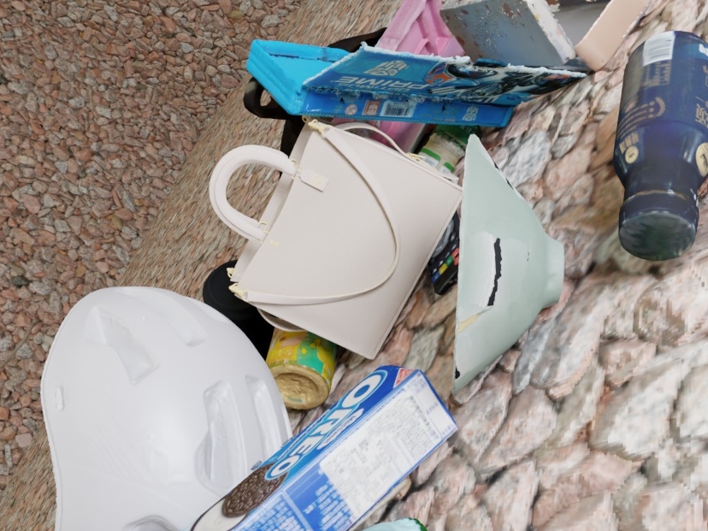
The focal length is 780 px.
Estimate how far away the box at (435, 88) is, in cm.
67.2
